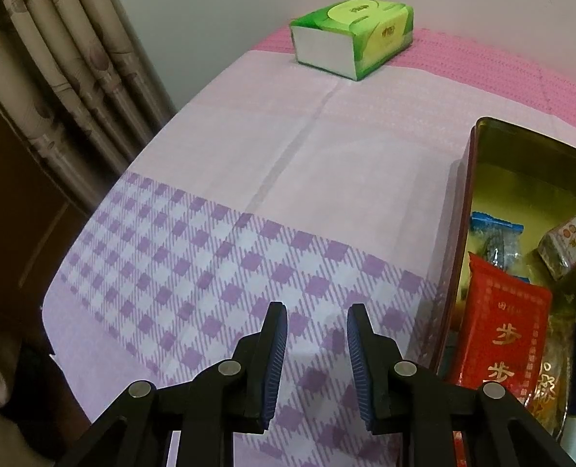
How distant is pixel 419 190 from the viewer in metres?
0.203

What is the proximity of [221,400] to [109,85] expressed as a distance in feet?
2.868

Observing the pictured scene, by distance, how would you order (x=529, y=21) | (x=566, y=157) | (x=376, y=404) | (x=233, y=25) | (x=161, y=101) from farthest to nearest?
(x=161, y=101) → (x=233, y=25) → (x=529, y=21) → (x=566, y=157) → (x=376, y=404)

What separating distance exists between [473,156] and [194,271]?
0.665 ft

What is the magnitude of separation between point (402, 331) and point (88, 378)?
23.8 cm

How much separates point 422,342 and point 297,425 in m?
0.086

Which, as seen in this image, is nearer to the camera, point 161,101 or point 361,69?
point 361,69

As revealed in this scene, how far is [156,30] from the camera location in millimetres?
598

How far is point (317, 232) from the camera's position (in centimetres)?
20.2

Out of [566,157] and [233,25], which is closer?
[566,157]

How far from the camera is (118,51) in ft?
2.023

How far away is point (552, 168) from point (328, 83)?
239 millimetres

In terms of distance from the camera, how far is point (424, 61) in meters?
0.291

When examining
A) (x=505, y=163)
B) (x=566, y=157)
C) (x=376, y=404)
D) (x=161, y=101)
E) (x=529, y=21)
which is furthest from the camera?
(x=161, y=101)

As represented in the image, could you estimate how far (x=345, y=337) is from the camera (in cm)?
16.2

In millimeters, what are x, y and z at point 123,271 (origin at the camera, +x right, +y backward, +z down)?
(-139, -223, 32)

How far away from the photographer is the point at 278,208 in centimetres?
21.9

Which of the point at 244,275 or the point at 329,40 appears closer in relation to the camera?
the point at 244,275

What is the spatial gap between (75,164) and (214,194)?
27.69 inches

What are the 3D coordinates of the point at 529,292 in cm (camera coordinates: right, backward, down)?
(12.3, -11.4, 3.1)

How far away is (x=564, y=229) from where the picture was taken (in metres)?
0.137

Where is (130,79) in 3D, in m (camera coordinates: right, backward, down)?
(-0.468, -0.698, -0.443)

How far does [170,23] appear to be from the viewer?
1.834 ft
